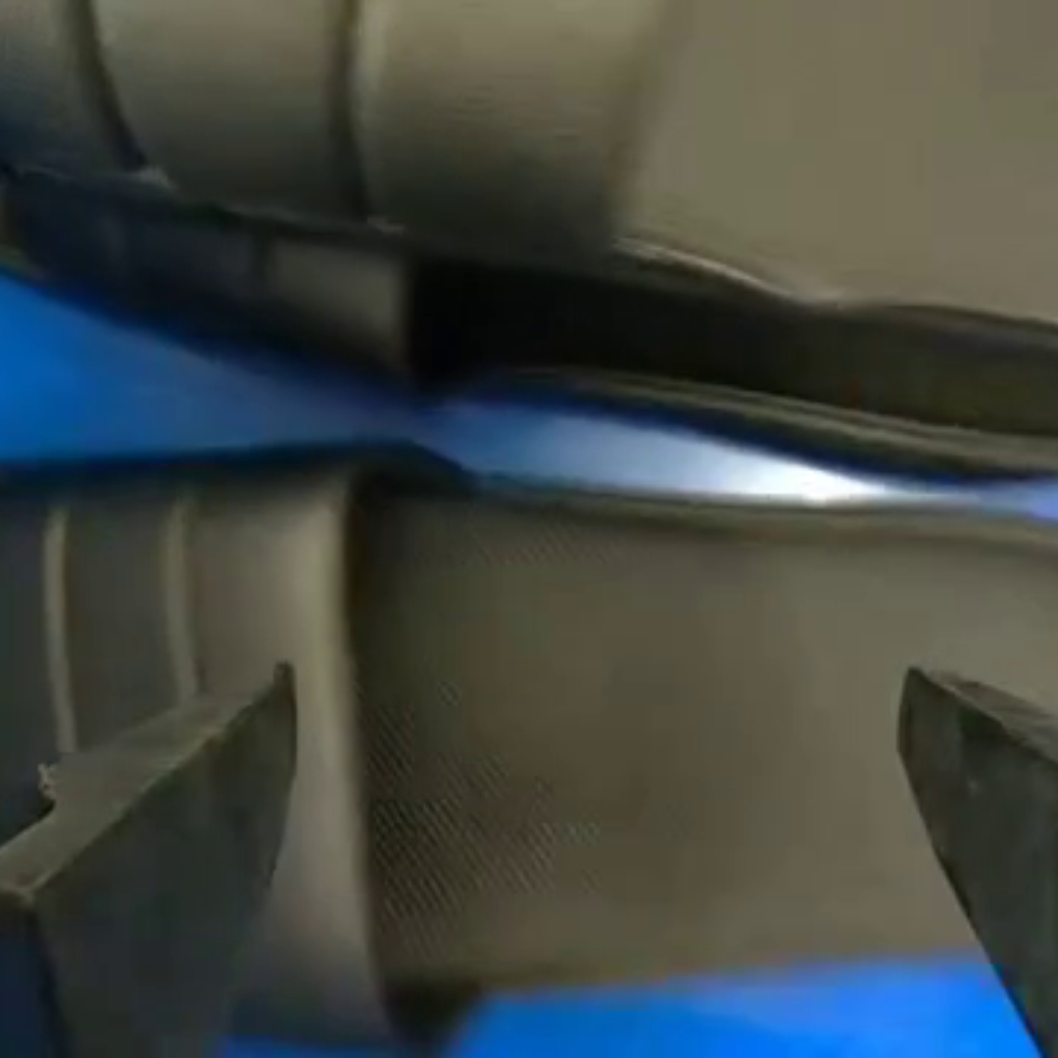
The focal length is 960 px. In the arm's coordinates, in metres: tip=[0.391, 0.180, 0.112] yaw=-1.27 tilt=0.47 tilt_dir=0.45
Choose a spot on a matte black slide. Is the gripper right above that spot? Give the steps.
Matte black slide: at (603, 806)
Where the gripper would land: (601, 681)
Gap right in the image ≈ 0.000 m
Gap up in the image ≈ -0.023 m
Image right, in the arm's axes = (cos(yaw), sin(yaw)) = (cos(-1.27), sin(-1.27)) = (0.296, -0.955)
Image up, in the arm's axes = (-sin(yaw), cos(yaw)) = (0.955, 0.296)
Move = gap right × image right + gap up × image up = 0.000 × (0.296, -0.955) + (-0.023) × (0.955, 0.296) = (-0.022, -0.007) m
Goal = tip + move = (0.391, 0.180) + (-0.022, -0.007) = (0.369, 0.173) m
Length of the move = √((-0.022)² + (-0.007)²) = 0.023 m
Lined up (within 0.02 m)? 0.023 ≥ 0.02, so no
